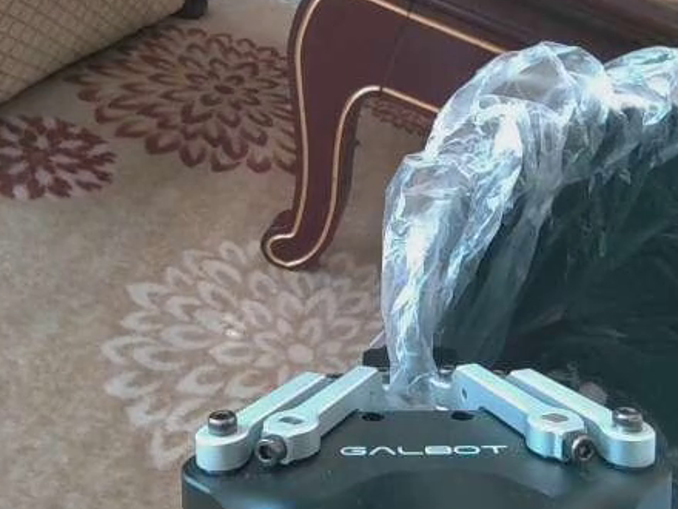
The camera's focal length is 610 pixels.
<question>Give the depth of the surface at (x=241, y=363) relative to the camera. Measure in m. Roughly is fine.</question>
<answer>0.75 meters</answer>
<question>Give the depth of the surface at (x=245, y=295) relative to the camera. Measure in m. Roughly is fine.</question>
<answer>0.83 meters</answer>
<question>Give the depth of the surface at (x=62, y=28) relative to the camera. Measure in m. Roughly is fine.</question>
<answer>0.97 meters</answer>
<question>Give the depth of the surface at (x=335, y=170) relative to the camera. Measure in m. Roughly is fine.</question>
<answer>0.78 meters</answer>
